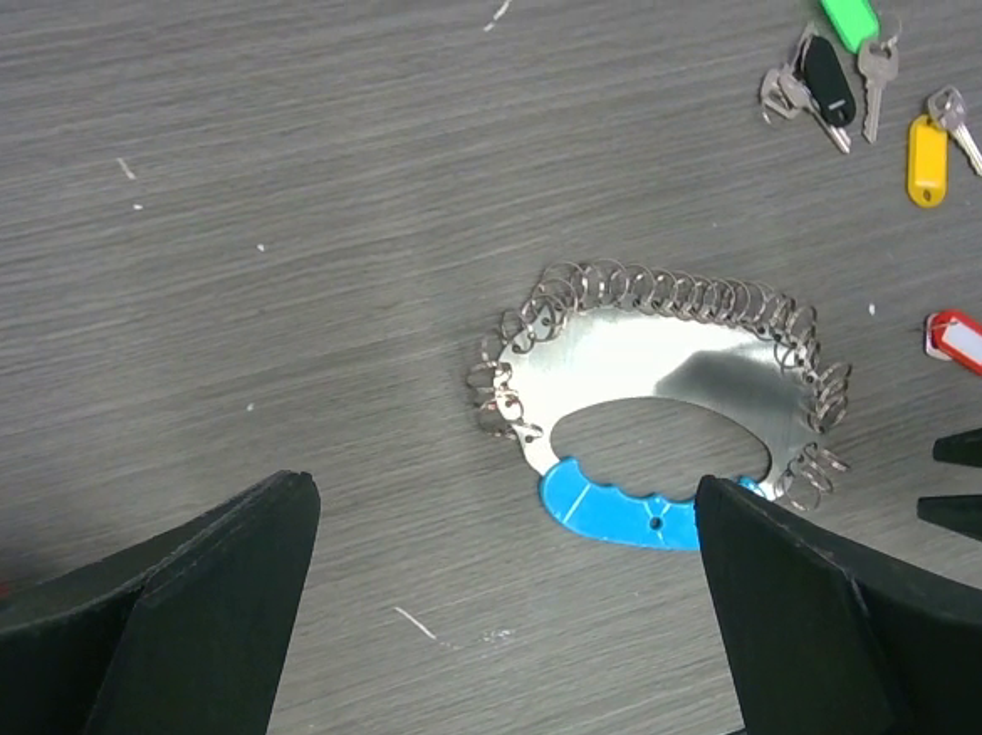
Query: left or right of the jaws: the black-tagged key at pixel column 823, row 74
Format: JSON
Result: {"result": "right"}
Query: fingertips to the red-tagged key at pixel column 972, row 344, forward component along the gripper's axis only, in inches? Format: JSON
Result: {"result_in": 6.4}
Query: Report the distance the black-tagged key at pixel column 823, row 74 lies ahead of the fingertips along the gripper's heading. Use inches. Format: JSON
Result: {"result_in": 10.2}
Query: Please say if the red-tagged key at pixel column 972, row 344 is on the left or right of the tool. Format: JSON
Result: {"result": "right"}
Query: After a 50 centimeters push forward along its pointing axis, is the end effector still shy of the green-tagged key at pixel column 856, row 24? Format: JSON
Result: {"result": false}
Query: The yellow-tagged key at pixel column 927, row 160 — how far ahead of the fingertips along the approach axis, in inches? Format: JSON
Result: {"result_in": 9.2}
